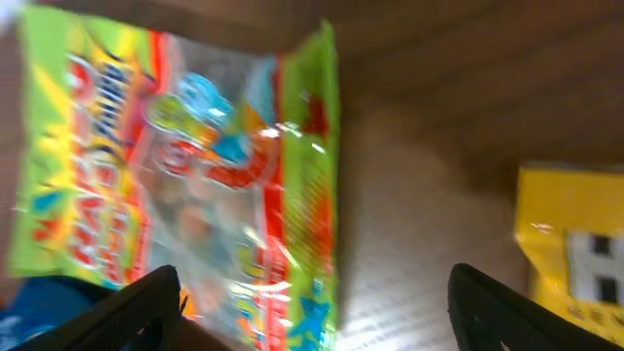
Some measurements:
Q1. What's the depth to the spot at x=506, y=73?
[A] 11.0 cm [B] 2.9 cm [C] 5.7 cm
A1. [A] 11.0 cm

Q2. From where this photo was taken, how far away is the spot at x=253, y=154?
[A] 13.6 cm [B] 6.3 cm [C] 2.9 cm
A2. [A] 13.6 cm

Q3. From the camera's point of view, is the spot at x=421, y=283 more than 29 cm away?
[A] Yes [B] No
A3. [B] No

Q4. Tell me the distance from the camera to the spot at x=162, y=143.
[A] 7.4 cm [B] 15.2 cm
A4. [B] 15.2 cm

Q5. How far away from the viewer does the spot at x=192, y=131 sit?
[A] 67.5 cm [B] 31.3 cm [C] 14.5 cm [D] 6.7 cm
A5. [C] 14.5 cm

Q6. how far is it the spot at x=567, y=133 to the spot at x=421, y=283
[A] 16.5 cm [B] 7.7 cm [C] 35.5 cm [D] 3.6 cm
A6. [B] 7.7 cm

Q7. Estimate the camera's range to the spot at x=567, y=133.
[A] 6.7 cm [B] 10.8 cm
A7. [B] 10.8 cm

